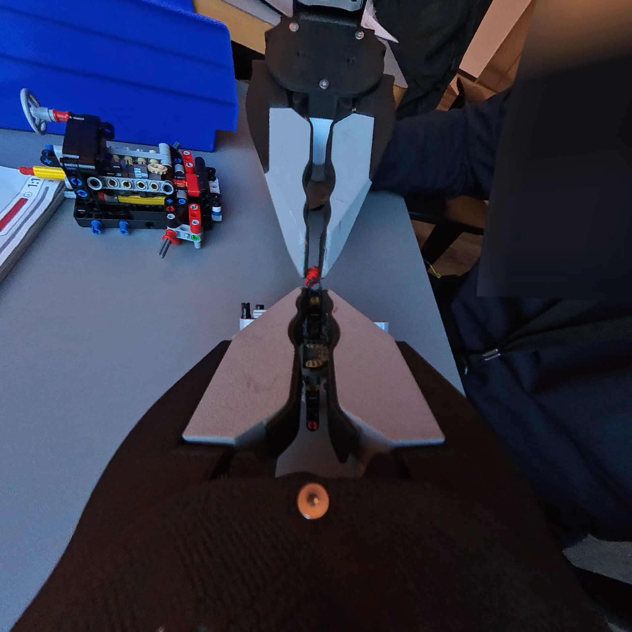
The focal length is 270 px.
Can you tell how far point (620, 379) is from the camera?
Options: 19.6 cm | 5.7 cm | 10.6 cm | 36.4 cm
19.6 cm
Which sits further from the lens, point (238, 236) or point (313, 119)?
Options: point (238, 236) | point (313, 119)
point (238, 236)
Next: point (269, 485) or point (3, 588), which is closer to the camera?
Options: point (3, 588) | point (269, 485)
point (269, 485)
Measure the straight-line distance from point (331, 363) to point (313, 119).
Options: 35.7 cm | 153.1 cm | 17.2 cm | 73.9 cm
17.2 cm
